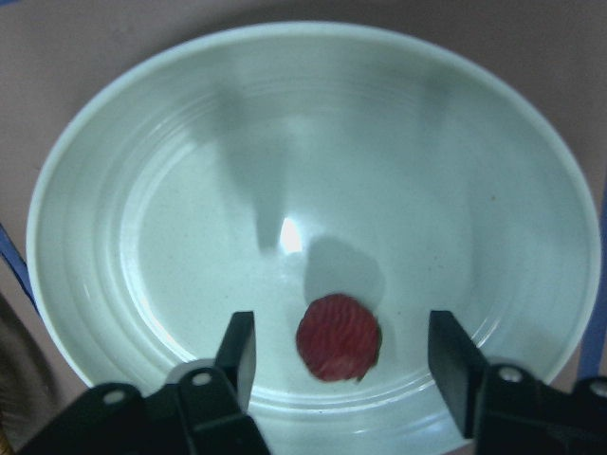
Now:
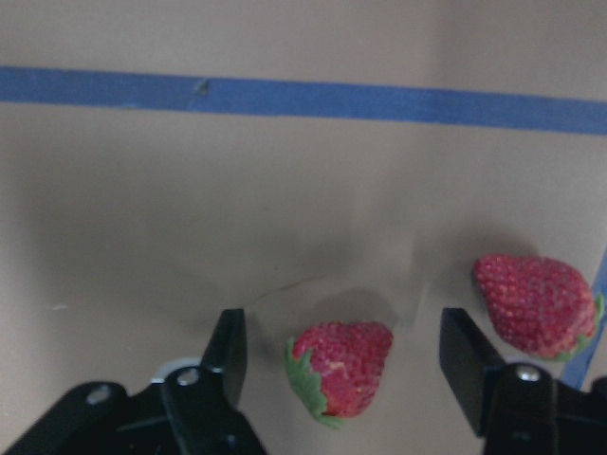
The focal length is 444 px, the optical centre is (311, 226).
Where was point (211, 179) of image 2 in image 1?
out of view
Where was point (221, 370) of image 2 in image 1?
on the gripper
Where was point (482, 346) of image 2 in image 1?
on the gripper
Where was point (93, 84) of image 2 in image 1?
out of view
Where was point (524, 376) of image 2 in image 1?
on the gripper
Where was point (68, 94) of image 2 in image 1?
out of view
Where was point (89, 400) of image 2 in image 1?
on the gripper
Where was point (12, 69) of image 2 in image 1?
out of view
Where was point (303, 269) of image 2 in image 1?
out of view
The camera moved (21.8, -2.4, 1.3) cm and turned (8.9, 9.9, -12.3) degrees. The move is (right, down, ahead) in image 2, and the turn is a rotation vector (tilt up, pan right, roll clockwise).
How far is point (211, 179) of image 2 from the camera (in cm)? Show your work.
In image 1: out of view, so can't triangulate
Estimated depth ≈ 13.4 cm
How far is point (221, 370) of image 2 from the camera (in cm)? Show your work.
In image 1: it moves with the camera, so can't triangulate
Estimated depth ≈ 11.3 cm
